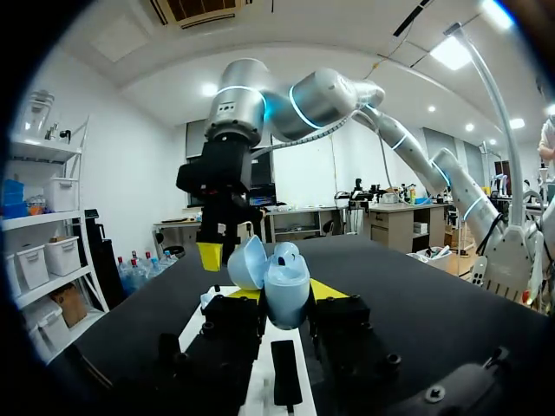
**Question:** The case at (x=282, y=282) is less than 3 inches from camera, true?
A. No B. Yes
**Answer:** A

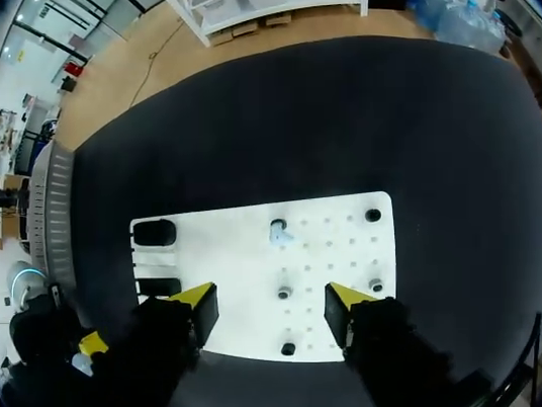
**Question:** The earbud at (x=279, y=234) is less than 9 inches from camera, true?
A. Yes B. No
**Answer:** A

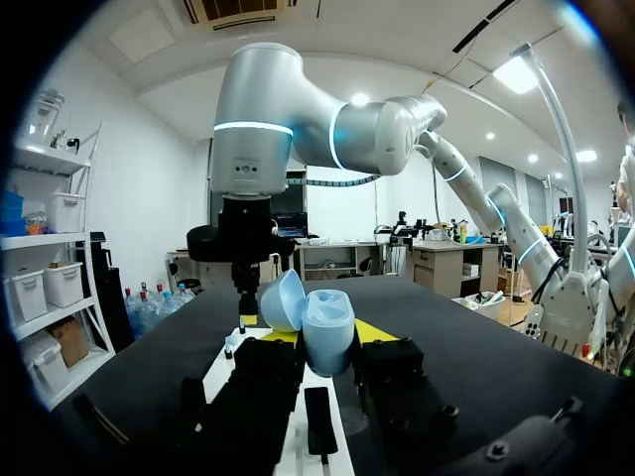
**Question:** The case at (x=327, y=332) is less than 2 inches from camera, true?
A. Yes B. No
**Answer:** B

